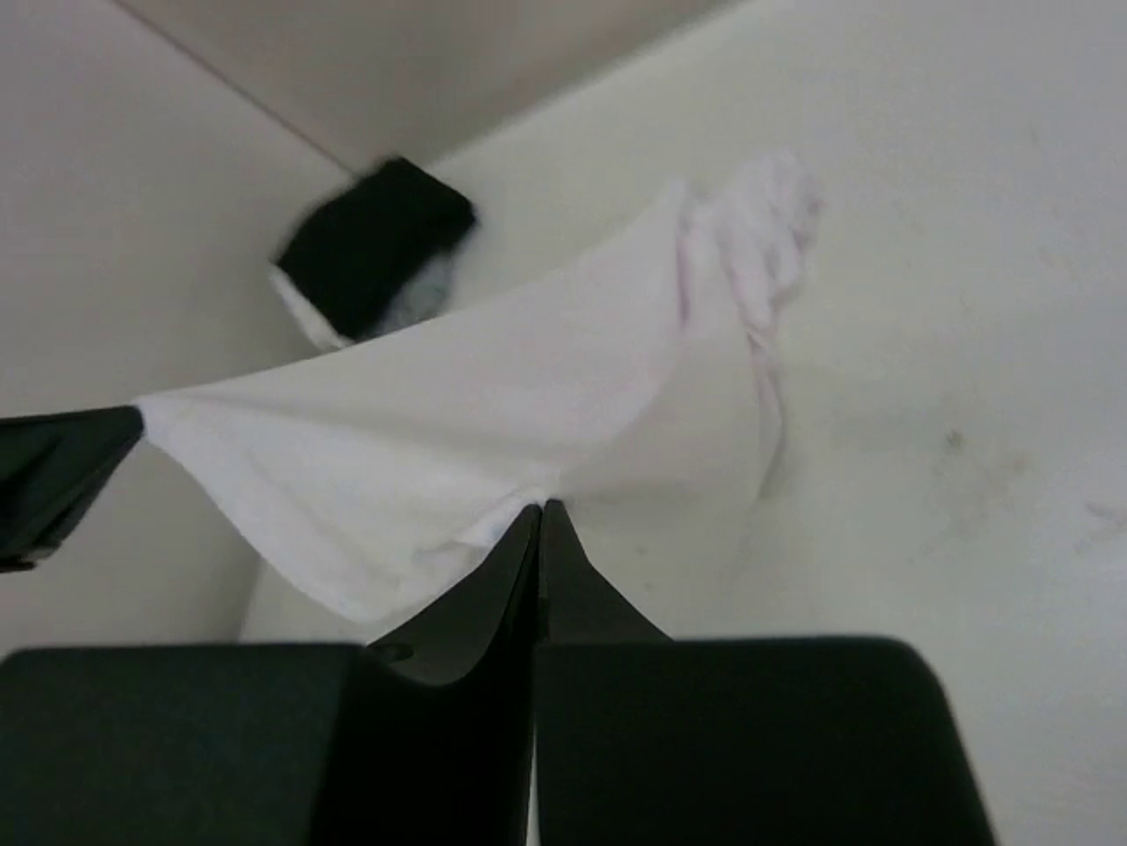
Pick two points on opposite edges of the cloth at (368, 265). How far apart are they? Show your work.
True size ≈ 23.7 cm
Edge pixels: (295, 315), (467, 199)
Size in pixels = √((467 - 295)² + (315 - 199)²) = 207 px
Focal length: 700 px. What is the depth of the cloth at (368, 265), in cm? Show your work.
Depth = focal length · true size / size in pixels = 700 · 23.7 / 207 = 80.1 cm
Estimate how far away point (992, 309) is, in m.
0.370
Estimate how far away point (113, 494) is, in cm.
74.9
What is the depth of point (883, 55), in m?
0.477
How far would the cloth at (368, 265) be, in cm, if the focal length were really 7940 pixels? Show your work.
Depth = focal length · true size / size in pixels = 7940 · 23.7 / 207 = 909.1 cm
